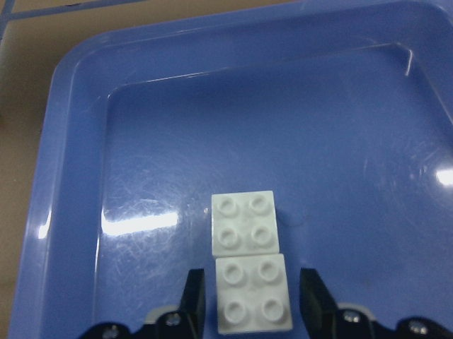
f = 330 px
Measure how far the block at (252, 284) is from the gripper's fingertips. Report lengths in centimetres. 1.2 cm.
